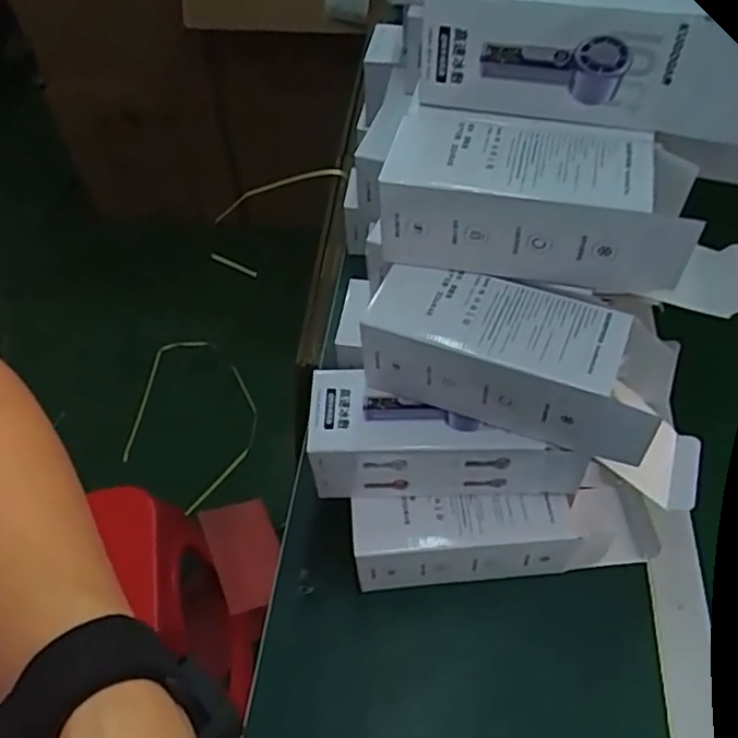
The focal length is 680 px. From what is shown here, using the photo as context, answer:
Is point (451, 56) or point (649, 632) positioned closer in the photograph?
point (451, 56)

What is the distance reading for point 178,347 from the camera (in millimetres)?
1700

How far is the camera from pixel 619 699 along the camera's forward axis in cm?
53.7

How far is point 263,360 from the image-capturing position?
166.7 centimetres

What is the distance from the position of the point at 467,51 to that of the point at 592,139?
9.6 cm

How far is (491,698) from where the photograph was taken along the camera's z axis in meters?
0.57

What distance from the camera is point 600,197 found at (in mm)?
393

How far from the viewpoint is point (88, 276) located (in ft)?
7.42

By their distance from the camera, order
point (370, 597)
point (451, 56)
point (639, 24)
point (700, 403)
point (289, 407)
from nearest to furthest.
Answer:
point (639, 24), point (451, 56), point (370, 597), point (700, 403), point (289, 407)

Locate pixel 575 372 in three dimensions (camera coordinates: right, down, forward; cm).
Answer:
(12.2, 0.2, 40.1)

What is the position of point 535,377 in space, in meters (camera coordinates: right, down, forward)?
(0.099, 0.005, 0.405)

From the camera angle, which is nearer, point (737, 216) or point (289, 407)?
point (737, 216)

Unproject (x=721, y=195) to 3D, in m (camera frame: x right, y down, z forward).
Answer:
(0.262, -0.129, 0.506)

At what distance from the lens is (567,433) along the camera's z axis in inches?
17.11

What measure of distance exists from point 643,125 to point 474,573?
13.41 inches

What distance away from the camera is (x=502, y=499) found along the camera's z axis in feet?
1.67

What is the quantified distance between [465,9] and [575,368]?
0.23 metres

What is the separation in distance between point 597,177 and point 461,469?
21.2cm

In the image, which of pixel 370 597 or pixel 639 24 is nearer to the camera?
pixel 639 24

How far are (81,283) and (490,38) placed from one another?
2.16m

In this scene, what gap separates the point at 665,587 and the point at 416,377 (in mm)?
261

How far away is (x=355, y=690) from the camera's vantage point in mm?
583

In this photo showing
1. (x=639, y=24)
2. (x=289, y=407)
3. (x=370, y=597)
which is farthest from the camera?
(x=289, y=407)
